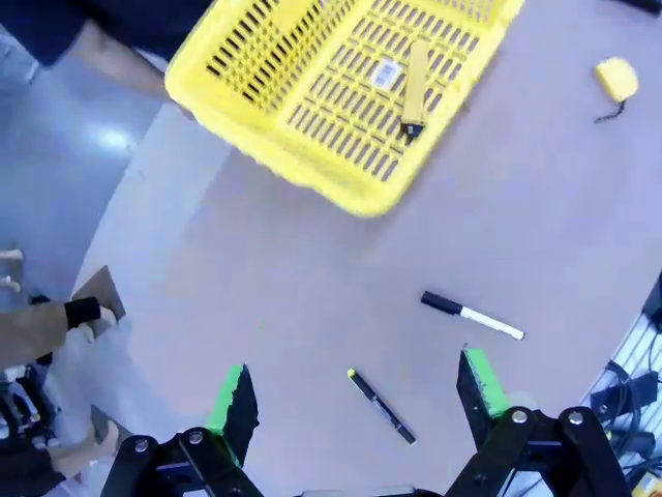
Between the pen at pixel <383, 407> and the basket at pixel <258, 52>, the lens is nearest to the basket.
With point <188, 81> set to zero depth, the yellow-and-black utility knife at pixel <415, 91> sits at 10.0cm.
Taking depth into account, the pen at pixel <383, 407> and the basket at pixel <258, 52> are 45.7cm apart.
